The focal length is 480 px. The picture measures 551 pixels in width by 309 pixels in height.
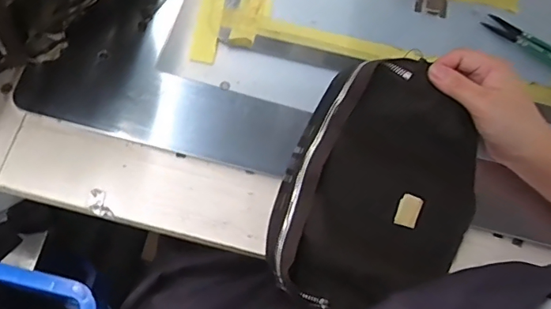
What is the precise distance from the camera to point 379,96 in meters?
0.439

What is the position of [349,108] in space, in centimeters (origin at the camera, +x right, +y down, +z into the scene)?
(6.7, -4.1, 44.3)

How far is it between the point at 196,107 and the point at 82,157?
0.369 ft

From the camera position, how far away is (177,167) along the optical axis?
43.1 centimetres

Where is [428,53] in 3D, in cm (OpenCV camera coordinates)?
(17.7, -11.7, 57.4)

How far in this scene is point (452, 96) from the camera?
16.80 inches

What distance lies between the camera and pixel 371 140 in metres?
0.439

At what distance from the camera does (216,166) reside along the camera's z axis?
1.424 ft

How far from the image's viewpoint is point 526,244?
44.2cm

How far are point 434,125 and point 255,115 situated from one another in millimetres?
160

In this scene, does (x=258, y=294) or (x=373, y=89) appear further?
(x=258, y=294)

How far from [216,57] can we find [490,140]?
0.260m

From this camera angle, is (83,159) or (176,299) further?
(176,299)

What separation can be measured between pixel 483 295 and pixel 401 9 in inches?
12.89

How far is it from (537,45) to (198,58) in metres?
0.344

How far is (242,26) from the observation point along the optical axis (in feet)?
1.583

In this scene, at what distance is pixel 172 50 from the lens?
1.537 ft

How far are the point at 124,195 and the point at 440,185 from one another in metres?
0.279

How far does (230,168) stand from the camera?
435 millimetres

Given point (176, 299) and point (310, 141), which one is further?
point (176, 299)

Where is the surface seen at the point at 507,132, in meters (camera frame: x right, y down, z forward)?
(0.194, -0.018, 0.416)
